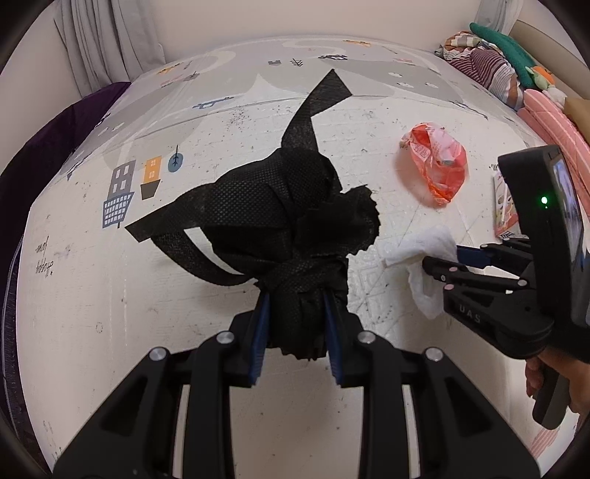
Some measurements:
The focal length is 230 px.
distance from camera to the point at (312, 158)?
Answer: 10.2 centimetres
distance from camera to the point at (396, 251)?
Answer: 19.8 centimetres
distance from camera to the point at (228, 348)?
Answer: 7.1 centimetres
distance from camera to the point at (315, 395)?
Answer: 14.5 centimetres
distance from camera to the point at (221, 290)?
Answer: 18.6 centimetres
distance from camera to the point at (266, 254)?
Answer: 11.1 centimetres
